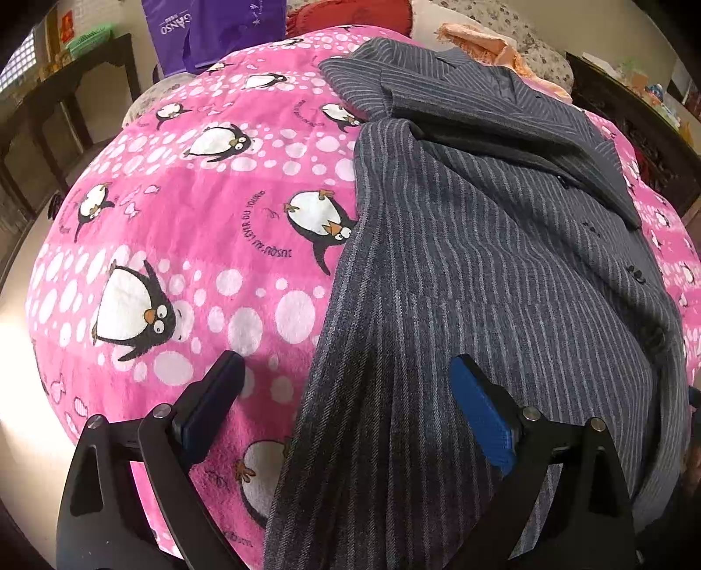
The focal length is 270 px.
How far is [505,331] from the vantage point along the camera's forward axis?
0.13 metres

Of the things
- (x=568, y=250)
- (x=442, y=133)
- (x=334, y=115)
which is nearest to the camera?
(x=568, y=250)

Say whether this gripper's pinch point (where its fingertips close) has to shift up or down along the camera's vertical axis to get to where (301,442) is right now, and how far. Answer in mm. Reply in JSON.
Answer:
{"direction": "down", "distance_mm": 25}

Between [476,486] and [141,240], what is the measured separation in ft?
0.74

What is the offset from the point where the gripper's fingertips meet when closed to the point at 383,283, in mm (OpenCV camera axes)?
(18, -37, 5)

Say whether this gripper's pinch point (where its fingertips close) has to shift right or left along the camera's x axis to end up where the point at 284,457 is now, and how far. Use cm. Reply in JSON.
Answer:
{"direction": "left", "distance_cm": 2.6}

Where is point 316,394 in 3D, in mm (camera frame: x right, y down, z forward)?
(-12, 42, 102)

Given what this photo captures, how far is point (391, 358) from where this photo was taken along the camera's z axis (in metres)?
0.12

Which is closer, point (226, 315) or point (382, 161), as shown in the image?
point (226, 315)

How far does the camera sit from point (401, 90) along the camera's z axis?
0.18 metres

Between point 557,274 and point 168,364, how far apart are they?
22.9 centimetres

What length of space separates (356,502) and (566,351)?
0.444 ft

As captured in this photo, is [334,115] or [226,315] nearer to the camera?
[226,315]

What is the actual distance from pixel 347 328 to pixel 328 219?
7.2cm

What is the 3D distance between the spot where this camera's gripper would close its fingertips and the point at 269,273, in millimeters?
59

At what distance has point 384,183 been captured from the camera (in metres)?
0.17

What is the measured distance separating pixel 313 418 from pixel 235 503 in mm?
58

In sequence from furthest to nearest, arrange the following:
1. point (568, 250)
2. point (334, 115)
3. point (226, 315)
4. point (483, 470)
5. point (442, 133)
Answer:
1. point (334, 115)
2. point (442, 133)
3. point (568, 250)
4. point (226, 315)
5. point (483, 470)

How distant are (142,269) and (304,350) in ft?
0.35

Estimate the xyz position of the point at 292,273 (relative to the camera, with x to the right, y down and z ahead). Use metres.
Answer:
(-0.028, -0.008, 0.138)

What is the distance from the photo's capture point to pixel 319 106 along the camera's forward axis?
222mm

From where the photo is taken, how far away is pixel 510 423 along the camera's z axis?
64 mm

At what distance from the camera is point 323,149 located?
192 mm

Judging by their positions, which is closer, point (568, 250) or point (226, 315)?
point (226, 315)

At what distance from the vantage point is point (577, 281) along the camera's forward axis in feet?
0.44

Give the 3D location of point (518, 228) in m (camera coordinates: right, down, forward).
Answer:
(0.117, -0.041, 0.156)

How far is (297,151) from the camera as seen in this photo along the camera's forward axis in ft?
0.61
